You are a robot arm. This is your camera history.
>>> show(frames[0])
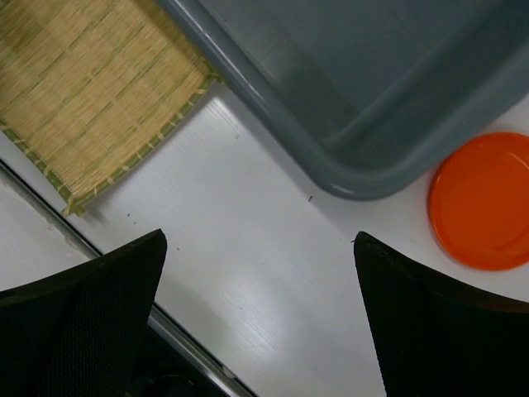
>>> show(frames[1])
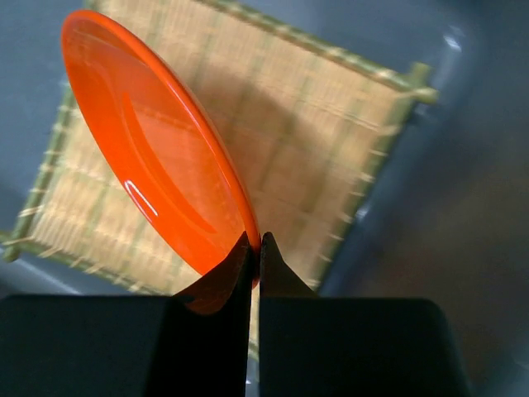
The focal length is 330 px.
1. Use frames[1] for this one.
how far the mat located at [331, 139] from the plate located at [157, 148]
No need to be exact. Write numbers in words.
Eleven centimetres
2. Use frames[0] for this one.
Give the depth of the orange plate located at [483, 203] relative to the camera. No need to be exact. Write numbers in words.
Thirty-six centimetres
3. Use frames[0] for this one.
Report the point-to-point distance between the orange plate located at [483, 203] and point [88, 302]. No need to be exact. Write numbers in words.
Forty centimetres
